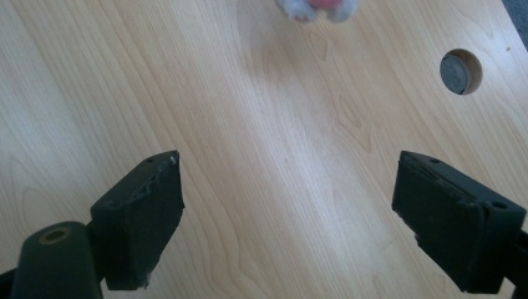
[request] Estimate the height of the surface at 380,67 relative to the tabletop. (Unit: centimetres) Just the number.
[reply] 0.0
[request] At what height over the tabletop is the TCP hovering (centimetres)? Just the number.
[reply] 13.7
